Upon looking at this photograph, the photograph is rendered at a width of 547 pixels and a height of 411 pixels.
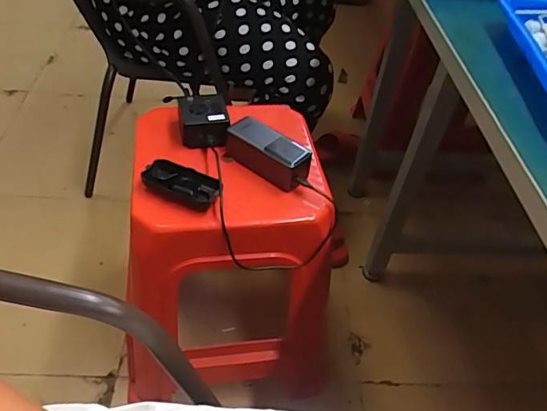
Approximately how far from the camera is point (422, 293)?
1.21m

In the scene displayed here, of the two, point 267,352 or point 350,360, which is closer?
point 267,352

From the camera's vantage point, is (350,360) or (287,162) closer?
(287,162)

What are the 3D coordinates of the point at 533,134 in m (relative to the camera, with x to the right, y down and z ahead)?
(0.210, -0.057, 0.386)

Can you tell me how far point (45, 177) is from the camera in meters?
1.37

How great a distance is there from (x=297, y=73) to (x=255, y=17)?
14.8cm

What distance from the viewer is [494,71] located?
45.1 centimetres

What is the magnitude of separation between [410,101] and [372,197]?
323mm

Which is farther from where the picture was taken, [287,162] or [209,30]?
[209,30]

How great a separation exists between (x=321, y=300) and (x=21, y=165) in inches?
41.52

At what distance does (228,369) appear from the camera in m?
0.85

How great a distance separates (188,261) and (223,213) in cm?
8.9

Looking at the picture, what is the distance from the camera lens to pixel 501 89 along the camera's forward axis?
0.43 meters

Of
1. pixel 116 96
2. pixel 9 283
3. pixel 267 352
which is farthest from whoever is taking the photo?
pixel 116 96

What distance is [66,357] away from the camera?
3.350 feet

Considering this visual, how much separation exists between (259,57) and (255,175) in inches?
15.66

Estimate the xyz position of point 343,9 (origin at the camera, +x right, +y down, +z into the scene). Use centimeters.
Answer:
(39.5, -109.9, 268.8)

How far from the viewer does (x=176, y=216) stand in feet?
2.13

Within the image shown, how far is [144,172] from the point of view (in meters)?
0.67

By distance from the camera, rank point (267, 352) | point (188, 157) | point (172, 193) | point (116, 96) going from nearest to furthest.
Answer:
point (172, 193) < point (188, 157) < point (267, 352) < point (116, 96)

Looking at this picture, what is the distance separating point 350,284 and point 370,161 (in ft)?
1.26

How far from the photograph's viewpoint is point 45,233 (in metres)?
1.33

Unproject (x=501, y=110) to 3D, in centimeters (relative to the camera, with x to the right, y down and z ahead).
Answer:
(19.6, -8.1, 41.0)
